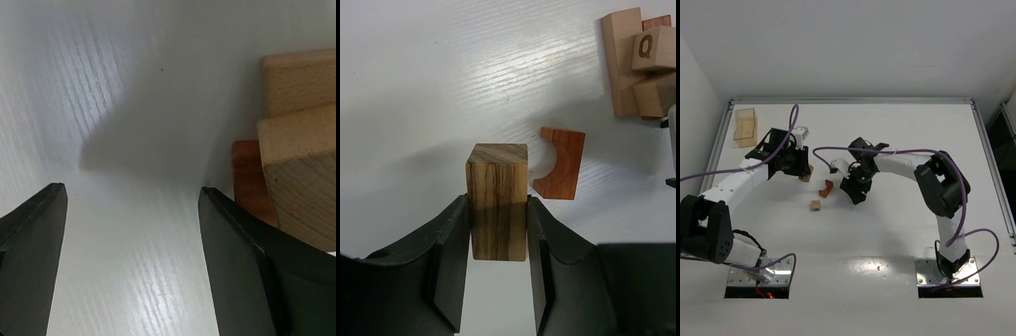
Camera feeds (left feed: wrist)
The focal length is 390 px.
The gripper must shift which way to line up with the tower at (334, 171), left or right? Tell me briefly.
The tower at (334, 171) lies to the gripper's right.
